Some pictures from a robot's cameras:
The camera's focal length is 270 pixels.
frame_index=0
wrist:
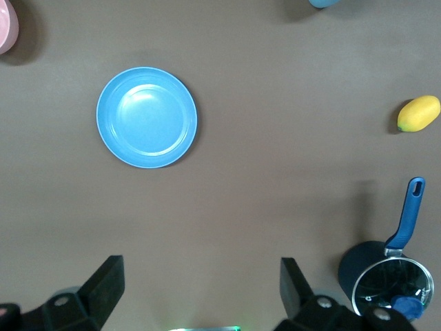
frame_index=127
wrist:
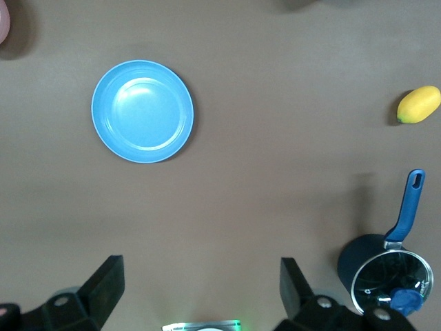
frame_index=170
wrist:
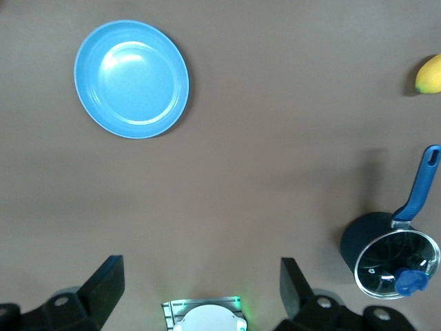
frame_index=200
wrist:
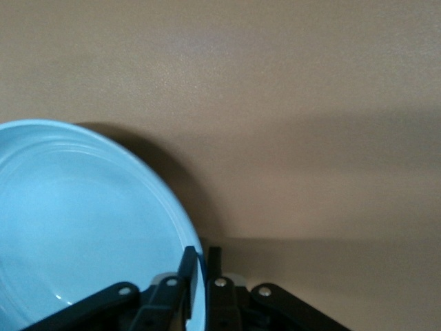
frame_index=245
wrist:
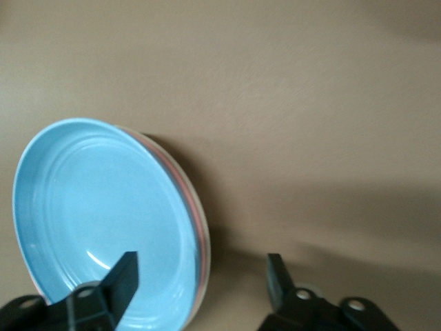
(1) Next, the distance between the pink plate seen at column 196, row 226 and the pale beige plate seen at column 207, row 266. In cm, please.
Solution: Looks like 3 cm.
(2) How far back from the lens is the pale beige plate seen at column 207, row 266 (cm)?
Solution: Roughly 20 cm.
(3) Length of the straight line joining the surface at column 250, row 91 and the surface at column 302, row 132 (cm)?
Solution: Roughly 5 cm.
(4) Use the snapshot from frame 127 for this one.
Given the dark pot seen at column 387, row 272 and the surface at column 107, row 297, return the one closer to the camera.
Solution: Should be the surface at column 107, row 297.
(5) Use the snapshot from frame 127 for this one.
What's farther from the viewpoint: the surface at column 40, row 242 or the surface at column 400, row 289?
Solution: I'd go with the surface at column 40, row 242.
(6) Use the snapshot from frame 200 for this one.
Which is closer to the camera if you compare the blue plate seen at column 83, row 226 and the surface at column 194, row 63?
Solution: That's the surface at column 194, row 63.
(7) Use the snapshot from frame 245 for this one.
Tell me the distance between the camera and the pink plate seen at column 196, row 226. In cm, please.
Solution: Close to 19 cm.
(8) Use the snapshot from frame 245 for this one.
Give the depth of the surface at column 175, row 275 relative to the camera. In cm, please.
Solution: It's roughly 22 cm from the lens.
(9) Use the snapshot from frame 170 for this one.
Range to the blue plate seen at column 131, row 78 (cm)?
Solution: The camera is 48 cm from the blue plate seen at column 131, row 78.
